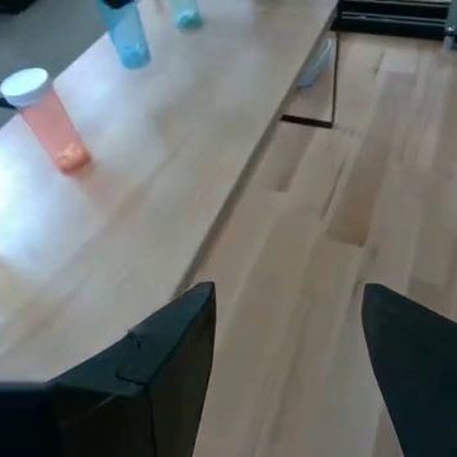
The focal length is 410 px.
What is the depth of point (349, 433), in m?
0.29
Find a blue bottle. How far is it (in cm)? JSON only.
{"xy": [131, 31], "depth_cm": 28.2}
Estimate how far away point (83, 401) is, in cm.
3.8
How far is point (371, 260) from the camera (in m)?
0.37
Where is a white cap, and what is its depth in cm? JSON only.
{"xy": [26, 86], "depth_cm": 22.4}
